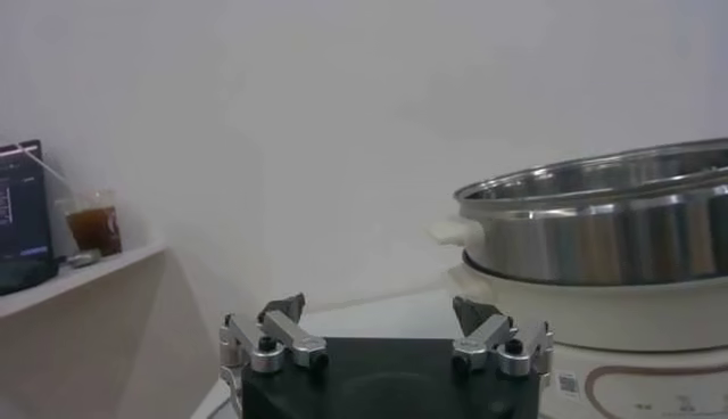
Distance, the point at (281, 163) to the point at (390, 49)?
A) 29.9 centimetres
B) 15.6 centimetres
A) 29.9 centimetres
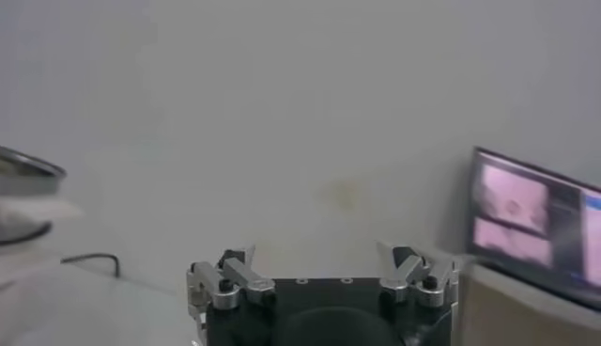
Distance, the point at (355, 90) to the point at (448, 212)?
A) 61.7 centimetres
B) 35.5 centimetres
B) 35.5 centimetres
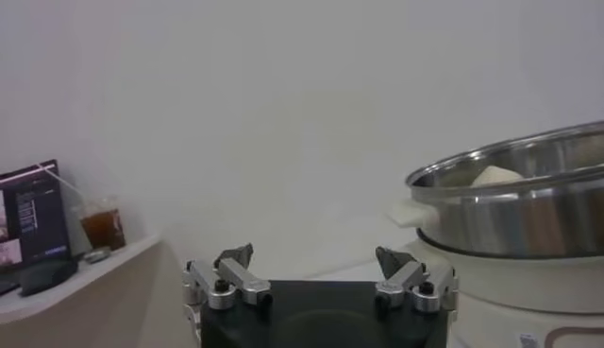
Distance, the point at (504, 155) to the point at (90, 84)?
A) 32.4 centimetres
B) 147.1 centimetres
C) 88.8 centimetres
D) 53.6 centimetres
C) 88.8 centimetres
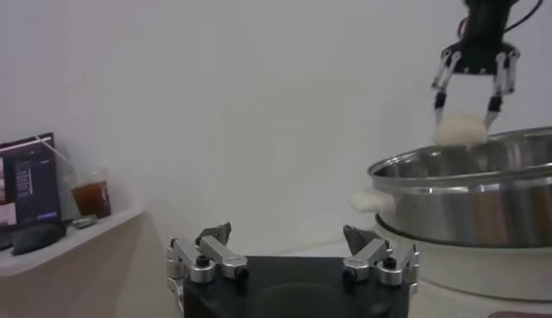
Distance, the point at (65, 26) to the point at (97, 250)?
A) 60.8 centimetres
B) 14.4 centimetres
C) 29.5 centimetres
A) 60.8 centimetres
